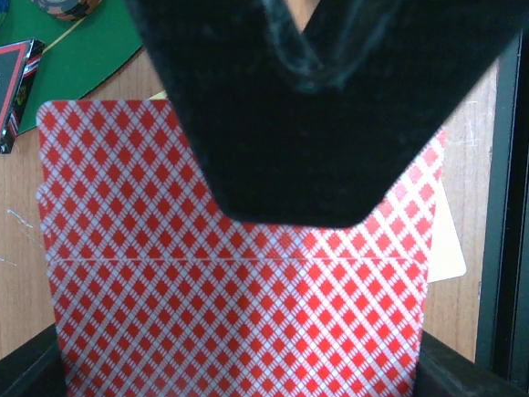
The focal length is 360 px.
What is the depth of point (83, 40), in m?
0.200
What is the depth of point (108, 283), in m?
0.063
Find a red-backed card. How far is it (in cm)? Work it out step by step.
Pixel: (187, 307)
Edges: (46, 253), (428, 253)
Size in pixels = 428 - 46 = 382 px
Real size: about 6.5 cm
Depth = focal length * real size / size in pixels = 360 * 6.5 / 382 = 6.1 cm
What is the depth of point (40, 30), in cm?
20.4
